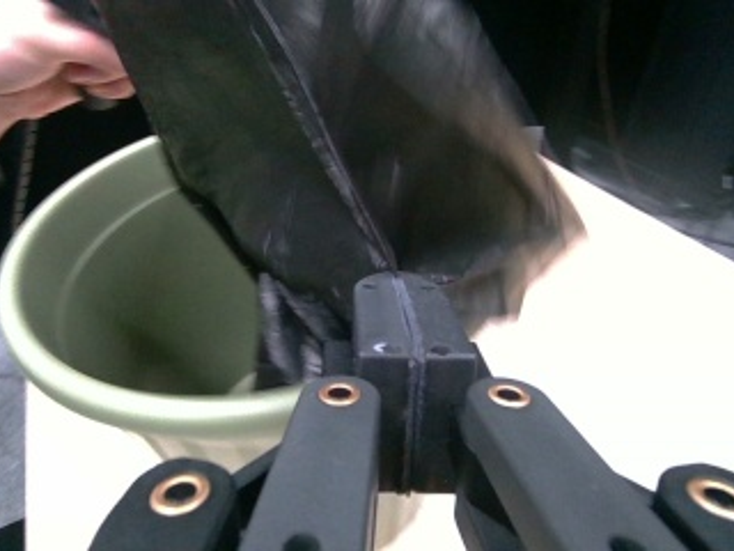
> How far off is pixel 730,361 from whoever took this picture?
Around 38.5 cm.
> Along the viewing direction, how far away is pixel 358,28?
10.6 cm.
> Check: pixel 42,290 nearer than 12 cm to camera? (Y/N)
N
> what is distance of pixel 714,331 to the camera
The depth is 40.7 cm.
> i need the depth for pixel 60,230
The depth is 22.6 cm.
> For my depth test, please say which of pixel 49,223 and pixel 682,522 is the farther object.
That would be pixel 49,223.
